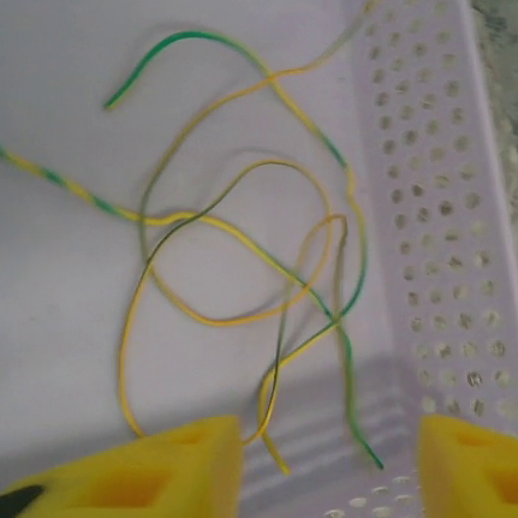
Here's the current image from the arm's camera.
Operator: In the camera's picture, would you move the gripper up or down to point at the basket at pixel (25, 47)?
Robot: up
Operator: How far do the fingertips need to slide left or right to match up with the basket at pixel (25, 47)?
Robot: left by 11.6 centimeters
